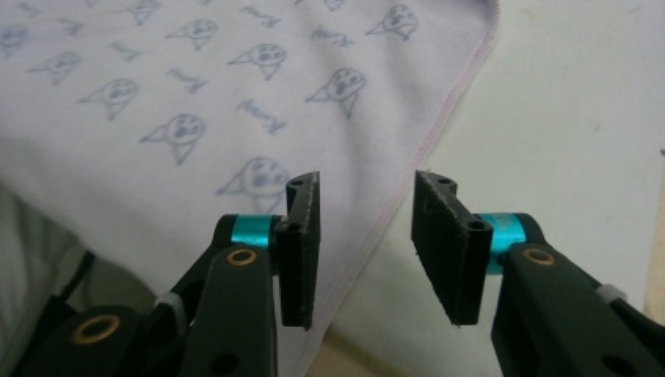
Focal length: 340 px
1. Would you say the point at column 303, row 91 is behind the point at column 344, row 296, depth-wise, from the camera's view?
yes
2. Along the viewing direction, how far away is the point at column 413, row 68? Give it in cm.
17.2cm
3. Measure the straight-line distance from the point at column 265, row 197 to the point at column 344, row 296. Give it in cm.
4.6cm
